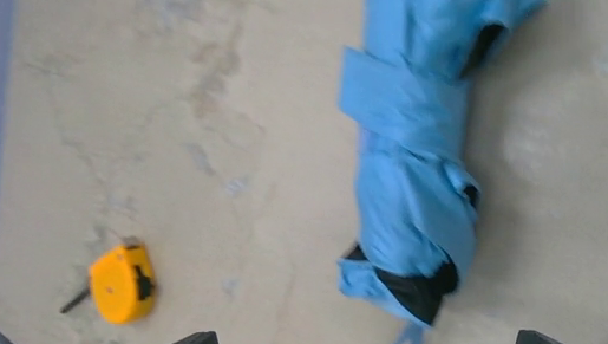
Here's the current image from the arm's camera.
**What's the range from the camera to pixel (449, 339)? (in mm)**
approx. 261mm

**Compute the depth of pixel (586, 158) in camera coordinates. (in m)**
approx. 0.220m

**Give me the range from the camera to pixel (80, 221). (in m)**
approx. 0.479m

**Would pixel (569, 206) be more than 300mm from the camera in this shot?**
no

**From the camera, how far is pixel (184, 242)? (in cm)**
approx. 39.2cm

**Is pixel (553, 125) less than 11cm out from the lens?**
no

